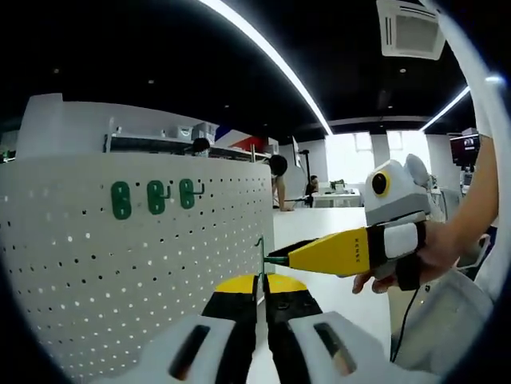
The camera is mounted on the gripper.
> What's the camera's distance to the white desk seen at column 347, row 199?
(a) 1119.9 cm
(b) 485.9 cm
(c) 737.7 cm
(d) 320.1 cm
(d) 320.1 cm
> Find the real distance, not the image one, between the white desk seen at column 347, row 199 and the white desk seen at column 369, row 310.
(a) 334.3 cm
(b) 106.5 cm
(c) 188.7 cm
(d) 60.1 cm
(a) 334.3 cm
